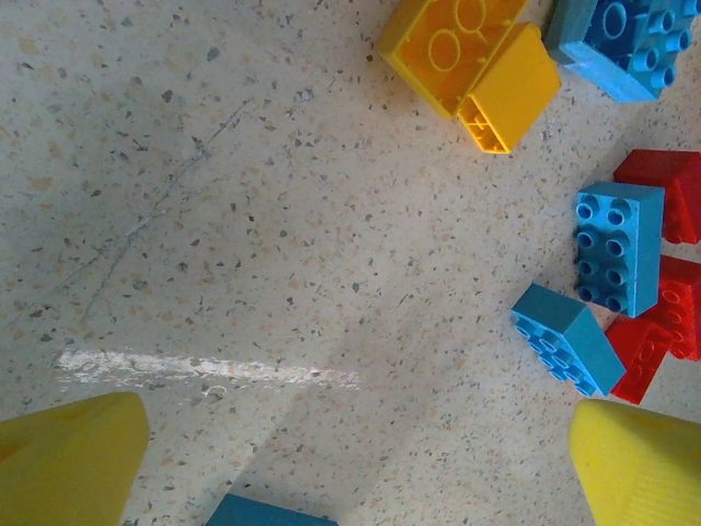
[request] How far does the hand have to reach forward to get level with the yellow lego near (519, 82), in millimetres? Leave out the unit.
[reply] 111
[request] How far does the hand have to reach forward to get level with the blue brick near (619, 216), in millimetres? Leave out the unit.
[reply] 124
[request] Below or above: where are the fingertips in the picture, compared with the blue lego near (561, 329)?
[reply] below
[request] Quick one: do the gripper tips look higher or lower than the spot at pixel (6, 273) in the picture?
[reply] lower
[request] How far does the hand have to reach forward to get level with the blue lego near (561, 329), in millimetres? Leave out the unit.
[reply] 94
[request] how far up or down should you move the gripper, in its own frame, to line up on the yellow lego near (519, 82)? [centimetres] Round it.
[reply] up by 6
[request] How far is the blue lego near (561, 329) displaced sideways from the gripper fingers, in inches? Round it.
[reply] right by 4
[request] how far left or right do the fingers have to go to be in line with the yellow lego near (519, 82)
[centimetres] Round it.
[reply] right by 6
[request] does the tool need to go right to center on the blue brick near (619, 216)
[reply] yes
